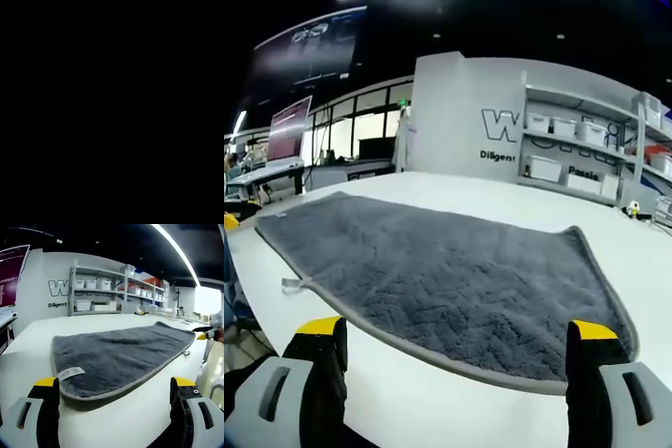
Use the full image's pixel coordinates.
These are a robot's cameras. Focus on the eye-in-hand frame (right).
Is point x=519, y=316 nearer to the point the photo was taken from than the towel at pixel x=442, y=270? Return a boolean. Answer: true
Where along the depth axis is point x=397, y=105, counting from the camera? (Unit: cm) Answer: approx. 342.0 cm
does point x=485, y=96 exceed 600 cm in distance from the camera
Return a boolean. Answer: false
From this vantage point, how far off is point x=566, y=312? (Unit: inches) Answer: approx. 6.4 in
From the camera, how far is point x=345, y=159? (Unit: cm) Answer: approx. 248.7 cm
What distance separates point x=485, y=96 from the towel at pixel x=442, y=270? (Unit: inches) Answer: approx. 115.6 in
